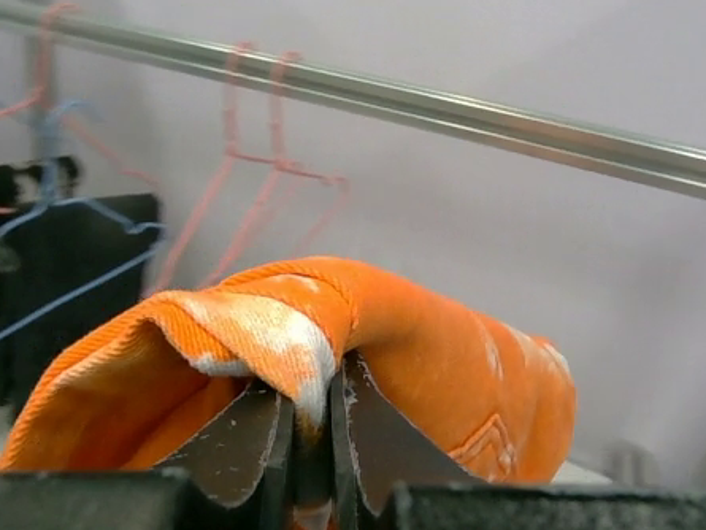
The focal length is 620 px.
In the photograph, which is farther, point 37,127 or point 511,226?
point 37,127

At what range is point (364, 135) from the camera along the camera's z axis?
0.88m

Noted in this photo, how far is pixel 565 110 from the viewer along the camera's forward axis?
2.450 ft

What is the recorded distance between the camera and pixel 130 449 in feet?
0.43

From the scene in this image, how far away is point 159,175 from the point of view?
103.7 centimetres

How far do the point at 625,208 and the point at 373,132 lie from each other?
0.34 metres

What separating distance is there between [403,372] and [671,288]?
749 mm

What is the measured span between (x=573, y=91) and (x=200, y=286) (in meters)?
0.68

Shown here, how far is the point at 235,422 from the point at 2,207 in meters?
0.80

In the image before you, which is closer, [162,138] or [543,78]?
[543,78]

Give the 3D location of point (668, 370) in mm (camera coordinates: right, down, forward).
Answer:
(420, 140, 835)

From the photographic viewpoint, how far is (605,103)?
28.69 inches

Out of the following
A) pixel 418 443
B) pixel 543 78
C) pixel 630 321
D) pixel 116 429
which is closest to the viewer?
pixel 418 443

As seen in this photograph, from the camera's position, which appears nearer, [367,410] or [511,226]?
[367,410]

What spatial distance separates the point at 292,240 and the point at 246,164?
0.455ft

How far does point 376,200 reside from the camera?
0.91 metres

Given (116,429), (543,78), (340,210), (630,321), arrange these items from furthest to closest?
(340,210) > (630,321) > (543,78) > (116,429)

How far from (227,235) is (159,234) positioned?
194 mm

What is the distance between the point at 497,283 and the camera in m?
0.88

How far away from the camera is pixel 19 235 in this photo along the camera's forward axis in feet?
2.16

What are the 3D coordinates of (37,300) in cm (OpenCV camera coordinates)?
(-35.8, 4.1, 69.1)

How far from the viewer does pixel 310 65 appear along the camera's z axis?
543 mm

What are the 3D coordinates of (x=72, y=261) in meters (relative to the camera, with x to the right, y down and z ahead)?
(-0.333, -0.005, 0.724)
